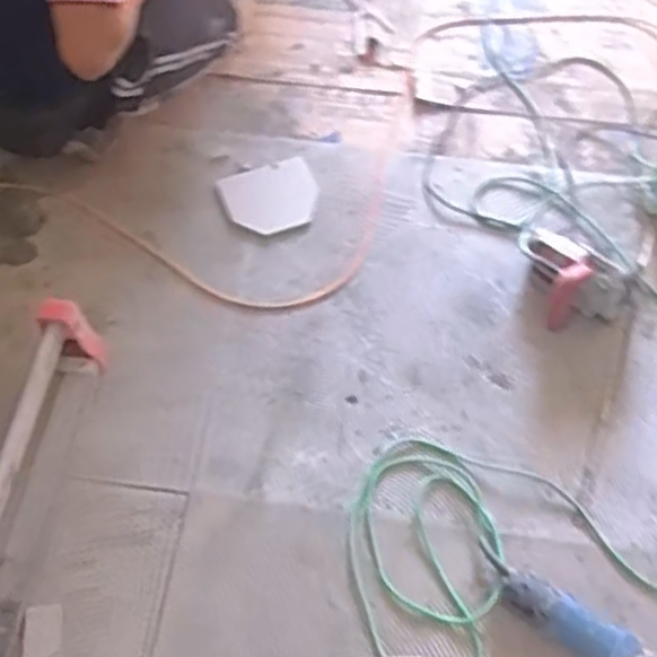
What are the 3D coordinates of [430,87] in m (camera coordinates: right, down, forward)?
(0.207, -0.488, 1.708)

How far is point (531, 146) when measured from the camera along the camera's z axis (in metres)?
1.655

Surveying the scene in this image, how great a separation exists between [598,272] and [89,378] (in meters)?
0.861

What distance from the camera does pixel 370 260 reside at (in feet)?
5.047

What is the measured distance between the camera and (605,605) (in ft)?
4.167

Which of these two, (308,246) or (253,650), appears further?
(308,246)

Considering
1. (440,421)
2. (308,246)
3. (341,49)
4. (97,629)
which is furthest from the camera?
(341,49)

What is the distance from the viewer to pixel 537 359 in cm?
144.2

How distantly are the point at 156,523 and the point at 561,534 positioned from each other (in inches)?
24.38

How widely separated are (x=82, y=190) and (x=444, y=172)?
0.677 meters

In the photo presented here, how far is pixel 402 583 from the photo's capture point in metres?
1.277

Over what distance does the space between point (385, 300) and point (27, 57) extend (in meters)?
0.701

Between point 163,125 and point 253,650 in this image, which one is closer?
point 253,650

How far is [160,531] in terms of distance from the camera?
51.37 inches

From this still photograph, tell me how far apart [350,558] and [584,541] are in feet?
1.169

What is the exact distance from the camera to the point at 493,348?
146.0cm

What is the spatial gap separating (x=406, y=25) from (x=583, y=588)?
3.818ft

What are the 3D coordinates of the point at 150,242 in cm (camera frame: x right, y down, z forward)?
(-32.0, -15.6, 153.3)

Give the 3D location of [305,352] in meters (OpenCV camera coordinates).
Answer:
(-0.039, 0.041, 1.449)

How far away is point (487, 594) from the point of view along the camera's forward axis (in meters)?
1.255

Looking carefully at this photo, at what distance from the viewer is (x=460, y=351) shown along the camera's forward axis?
145.8 centimetres

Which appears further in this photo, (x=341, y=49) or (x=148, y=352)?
(x=341, y=49)

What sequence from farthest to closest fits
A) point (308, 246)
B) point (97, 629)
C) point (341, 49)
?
point (341, 49)
point (308, 246)
point (97, 629)
